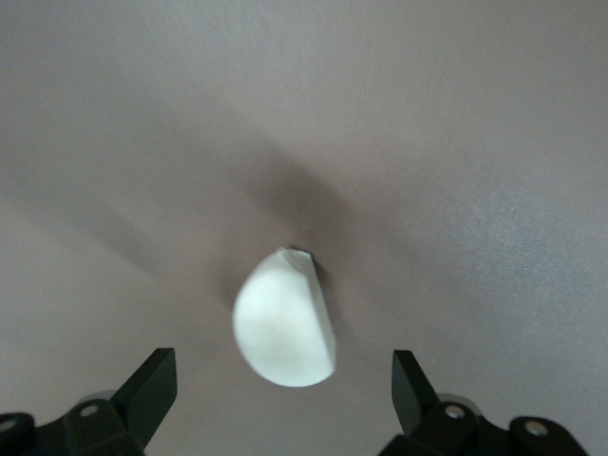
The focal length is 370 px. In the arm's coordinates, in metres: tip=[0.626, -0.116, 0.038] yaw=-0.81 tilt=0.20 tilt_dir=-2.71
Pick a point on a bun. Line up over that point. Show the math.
Bun: at (285, 318)
Going straight down, the gripper lands at: (285, 361)
Offset right in the picture ≈ 0.001 m
Offset up in the picture ≈ 0.023 m
Picture right, in the arm's axes = (cos(yaw), sin(yaw)) = (cos(-0.81), sin(-0.81)) = (0.689, -0.724)
Picture up, in the arm's axes = (-sin(yaw), cos(yaw)) = (0.724, 0.689)
Move = offset right × picture right + offset up × picture up = 0.001 × (0.689, -0.724) + 0.023 × (0.724, 0.689) = (0.017, 0.015) m
New position = tip + move = (0.626, -0.116) + (0.017, 0.015) = (0.643, -0.101) m
Distance to move = √(0.017² + 0.015²) = 0.023 m
Already lined up (within 0.02 m)? 0.023 ≥ 0.02, so no
